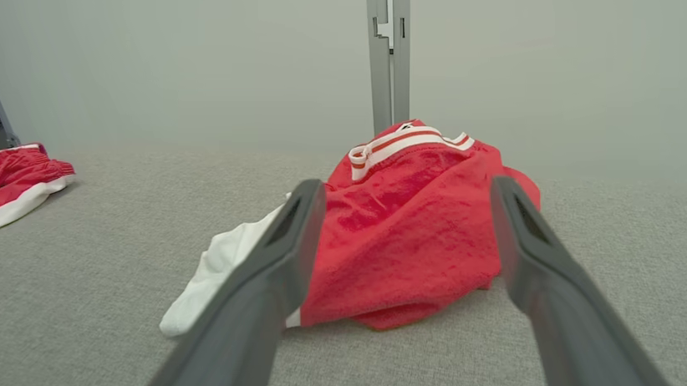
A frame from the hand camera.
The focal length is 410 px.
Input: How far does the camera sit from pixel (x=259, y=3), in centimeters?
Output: 79.8 cm
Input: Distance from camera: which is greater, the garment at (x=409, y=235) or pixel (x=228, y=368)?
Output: the garment at (x=409, y=235)
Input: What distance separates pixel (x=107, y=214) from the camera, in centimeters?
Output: 44.2 cm
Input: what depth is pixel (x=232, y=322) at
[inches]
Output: 2.9 in
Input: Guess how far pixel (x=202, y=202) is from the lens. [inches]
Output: 17.3 in
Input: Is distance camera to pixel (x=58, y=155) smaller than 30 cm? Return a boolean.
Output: false
